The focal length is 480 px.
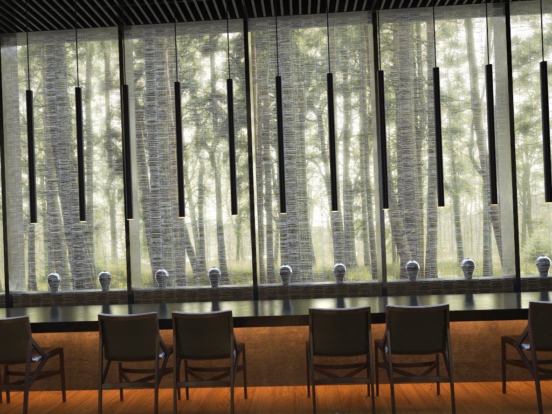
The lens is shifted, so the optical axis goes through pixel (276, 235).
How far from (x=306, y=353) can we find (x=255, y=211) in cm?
214

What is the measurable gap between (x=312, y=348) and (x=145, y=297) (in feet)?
9.31

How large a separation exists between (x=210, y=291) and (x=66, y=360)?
1.76 m

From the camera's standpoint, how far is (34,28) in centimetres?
570

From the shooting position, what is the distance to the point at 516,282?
5416mm

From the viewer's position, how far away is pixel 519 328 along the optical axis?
167 inches

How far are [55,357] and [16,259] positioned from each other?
6.67 ft

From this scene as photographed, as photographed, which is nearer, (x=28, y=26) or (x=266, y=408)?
(x=266, y=408)

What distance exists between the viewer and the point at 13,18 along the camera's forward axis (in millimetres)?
5482

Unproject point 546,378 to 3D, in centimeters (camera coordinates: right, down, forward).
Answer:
(196, 104, 347)

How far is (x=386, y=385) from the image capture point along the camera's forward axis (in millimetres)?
4276

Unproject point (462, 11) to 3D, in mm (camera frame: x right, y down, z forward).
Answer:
(2186, -2626, 5602)

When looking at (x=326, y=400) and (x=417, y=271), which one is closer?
(x=326, y=400)

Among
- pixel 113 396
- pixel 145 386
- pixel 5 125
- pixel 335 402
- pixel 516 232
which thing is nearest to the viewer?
pixel 145 386

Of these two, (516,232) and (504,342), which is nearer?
(504,342)

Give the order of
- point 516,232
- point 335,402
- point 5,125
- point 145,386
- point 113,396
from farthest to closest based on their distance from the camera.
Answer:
point 5,125
point 516,232
point 113,396
point 335,402
point 145,386

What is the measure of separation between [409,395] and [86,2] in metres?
5.05

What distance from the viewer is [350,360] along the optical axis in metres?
4.32

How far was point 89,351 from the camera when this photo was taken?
14.6 feet

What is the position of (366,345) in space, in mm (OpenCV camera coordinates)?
(685, 834, 3600)

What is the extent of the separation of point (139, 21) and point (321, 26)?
2169 mm

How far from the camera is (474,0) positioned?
17.5ft

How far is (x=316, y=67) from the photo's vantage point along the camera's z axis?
18.4 feet
